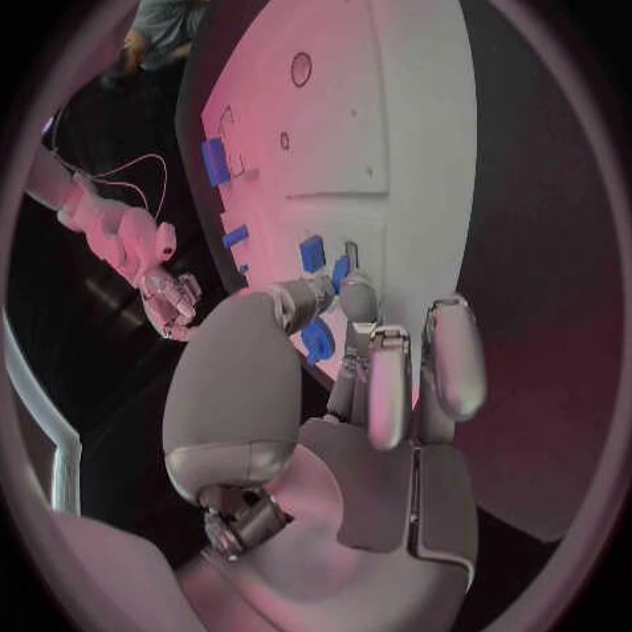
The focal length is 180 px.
estimated depth of the point at x=294, y=190: 14.7 centimeters
the point at x=433, y=289 distance from viewpoint: 10.7 centimeters
depth order the point at x=368, y=199 vs the point at x=159, y=251 - farther: the point at x=159, y=251
depth of the point at x=354, y=159: 9.7 centimeters
closer: the point at x=321, y=154 or the point at x=368, y=127: the point at x=368, y=127
